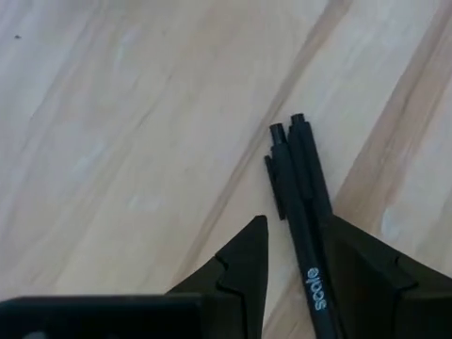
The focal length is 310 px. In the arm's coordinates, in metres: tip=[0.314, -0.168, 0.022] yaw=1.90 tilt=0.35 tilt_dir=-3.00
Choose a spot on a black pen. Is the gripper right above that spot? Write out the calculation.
Black pen: at (293, 164)
Going straight down, the gripper lands at: (285, 217)
Error right in the picture ~ 0.005 m
Error up in the picture ~ 0.023 m
Picture right, in the arm's axes = (cos(yaw), sin(yaw)) = (cos(1.90), sin(1.90)) = (-0.323, 0.946)
Picture up, in the arm's axes = (-sin(yaw), cos(yaw)) = (-0.946, -0.323)
Move = error right * picture right + error up * picture up = 0.005 * (-0.323, 0.946) + 0.023 * (-0.946, -0.323) = (-0.023, -0.003) m
Goal = tip + move = (0.314, -0.168) + (-0.023, -0.003) = (0.291, -0.171) m
Distance to move = sqrt((-0.023)**2 + (-0.003)**2) = 0.023 m
Lined up (within 0.02 m)? 0.023 >= 0.02, so no
